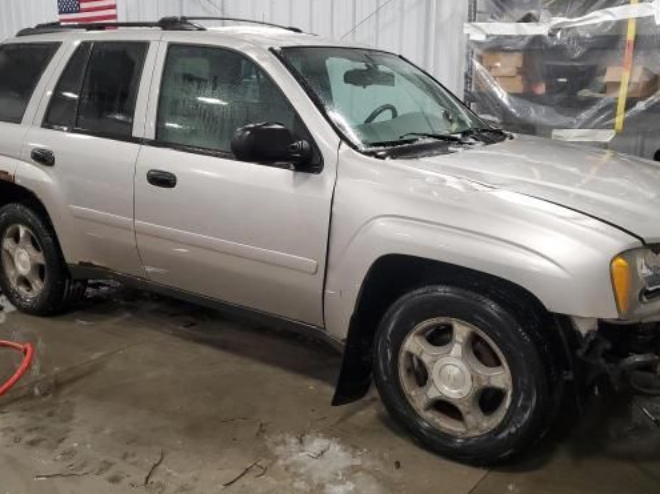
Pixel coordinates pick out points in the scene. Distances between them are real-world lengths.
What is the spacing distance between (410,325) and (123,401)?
4.96 ft

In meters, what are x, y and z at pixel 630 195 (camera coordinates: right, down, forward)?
(1.17, -0.20, 2.64)

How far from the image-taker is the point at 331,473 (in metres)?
2.71

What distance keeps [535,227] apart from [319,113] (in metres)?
1.09

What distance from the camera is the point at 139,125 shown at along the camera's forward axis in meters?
3.50

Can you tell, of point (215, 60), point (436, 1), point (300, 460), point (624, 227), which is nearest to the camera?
point (624, 227)

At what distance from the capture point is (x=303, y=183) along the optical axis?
2.93 meters

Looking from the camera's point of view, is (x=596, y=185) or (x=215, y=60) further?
(x=215, y=60)

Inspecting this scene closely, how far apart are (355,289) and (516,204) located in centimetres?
76

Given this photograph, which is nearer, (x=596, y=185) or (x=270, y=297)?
(x=596, y=185)

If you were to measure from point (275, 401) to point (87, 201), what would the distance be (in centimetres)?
150

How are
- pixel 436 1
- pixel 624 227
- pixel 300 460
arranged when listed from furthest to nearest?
pixel 436 1, pixel 300 460, pixel 624 227

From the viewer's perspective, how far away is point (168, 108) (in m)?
3.43

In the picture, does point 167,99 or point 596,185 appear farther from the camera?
point 167,99

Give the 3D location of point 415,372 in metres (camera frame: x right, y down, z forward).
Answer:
(0.36, 0.52, 2.84)

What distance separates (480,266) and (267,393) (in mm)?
1428

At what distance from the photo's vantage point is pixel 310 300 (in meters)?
3.04

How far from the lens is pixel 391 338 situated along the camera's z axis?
2.78 m

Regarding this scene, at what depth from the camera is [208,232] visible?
10.7ft

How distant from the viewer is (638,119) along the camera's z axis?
18.7 ft

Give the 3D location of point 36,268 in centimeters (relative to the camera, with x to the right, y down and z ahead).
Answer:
(-183, 13, 432)

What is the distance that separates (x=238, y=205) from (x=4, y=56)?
7.23ft

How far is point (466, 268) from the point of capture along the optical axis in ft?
8.42
